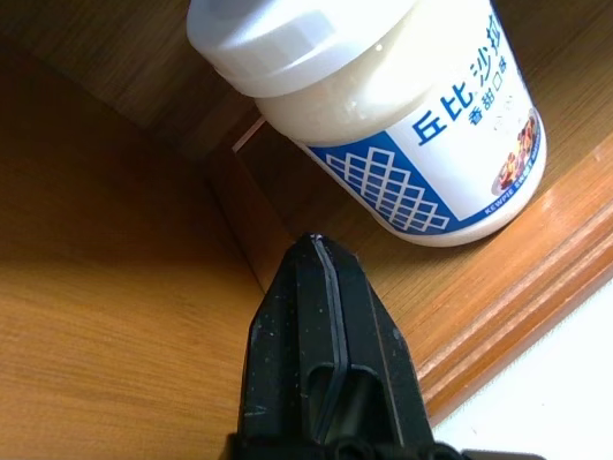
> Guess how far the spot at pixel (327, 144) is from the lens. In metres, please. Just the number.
0.12
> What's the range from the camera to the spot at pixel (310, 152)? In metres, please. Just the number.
0.13
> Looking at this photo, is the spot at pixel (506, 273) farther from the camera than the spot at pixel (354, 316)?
Yes
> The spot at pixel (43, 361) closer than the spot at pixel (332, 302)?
No
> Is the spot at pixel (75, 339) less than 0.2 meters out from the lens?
Yes
